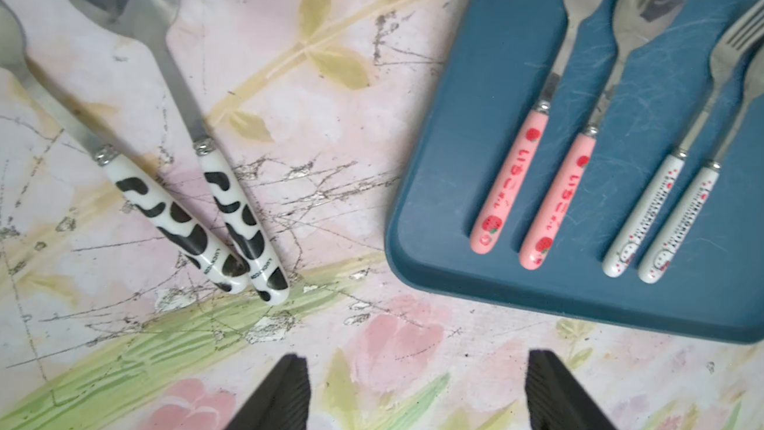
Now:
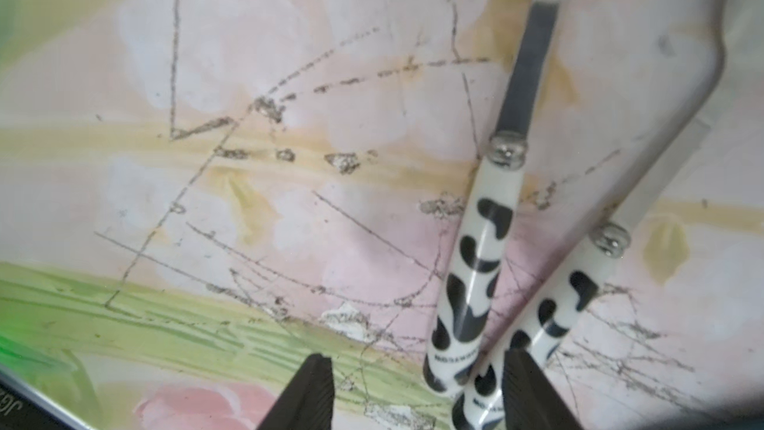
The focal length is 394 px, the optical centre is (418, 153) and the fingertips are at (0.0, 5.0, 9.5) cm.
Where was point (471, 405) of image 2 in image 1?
[255, 281]
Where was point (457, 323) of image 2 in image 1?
[188, 248]
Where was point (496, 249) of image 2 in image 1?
[150, 198]
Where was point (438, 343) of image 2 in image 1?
[199, 266]
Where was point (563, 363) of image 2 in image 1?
[295, 219]
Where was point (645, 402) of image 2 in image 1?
[364, 198]
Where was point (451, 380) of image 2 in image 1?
[226, 278]
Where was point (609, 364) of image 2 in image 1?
[316, 198]
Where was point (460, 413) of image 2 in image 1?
[262, 292]
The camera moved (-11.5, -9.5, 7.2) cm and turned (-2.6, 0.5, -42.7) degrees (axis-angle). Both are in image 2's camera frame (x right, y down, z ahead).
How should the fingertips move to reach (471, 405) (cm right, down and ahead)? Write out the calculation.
Match in image 1: (255, 281)
Lens distortion: small
Without the rotation = (255, 281) rotated by (2.6, -0.5, 42.7) degrees = (215, 119)
Shift in y = 119 - 405 = -286 px
Pixels from centre = 119 - 153 = -34 px
Depth = (focal length * move down - pixels from centre * move ahead) / shift = (394 * (-9.5) - (-34) * 7.2) / (-286) = (-3743 - (-244.8)) / (-286) = -3498.2 / (-286) = 12.2 cm
Right of the camera ≈ 1.7 cm
Down from the camera ≈ 7.3 cm
Offset = (right, down, depth) - fingertips = (1.7, 7.3, 12.2) - (0.0, 5.0, 9.5) = (1.7, 2.3, 2.7) cm
Between the fingers? no
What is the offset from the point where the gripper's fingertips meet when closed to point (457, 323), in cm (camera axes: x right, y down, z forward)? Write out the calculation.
Match in image 1: (188, 248)
Lens distortion: small
Without the rotation = (188, 248) rotated by (2.6, -0.5, 42.7) degrees = (186, 49)
Shift in y = 49 - 323 = -274 px
Pixels from centre = 49 - 153 = -104 px
Depth = (focal length * move down - pixels from centre * move ahead) / shift = (394 * (-9.5) - (-104) * 7.2) / (-274) = (-3743 - (-748.8)) / (-274) = -2994.2 / (-274) = 10.9 cm
Right of the camera ≈ 1.1 cm
Down from the camera ≈ 4.4 cm
Offset = (right, down, depth) - fingertips = (1.1, 4.4, 10.9) - (0.0, 5.0, 9.5) = (1.1, -0.6, 1.4) cm
Between the fingers? no
